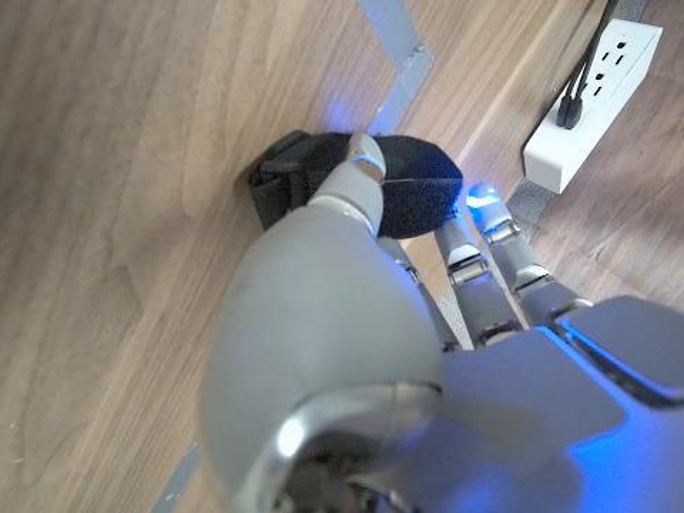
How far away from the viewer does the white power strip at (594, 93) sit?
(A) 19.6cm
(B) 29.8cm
B
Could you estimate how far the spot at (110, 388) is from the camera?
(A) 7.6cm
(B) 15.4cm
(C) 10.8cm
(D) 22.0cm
B
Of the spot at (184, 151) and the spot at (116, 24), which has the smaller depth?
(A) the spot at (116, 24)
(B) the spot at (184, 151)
A
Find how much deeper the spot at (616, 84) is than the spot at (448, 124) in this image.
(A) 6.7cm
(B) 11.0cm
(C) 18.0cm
A
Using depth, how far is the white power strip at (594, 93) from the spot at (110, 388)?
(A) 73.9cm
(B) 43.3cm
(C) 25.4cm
B
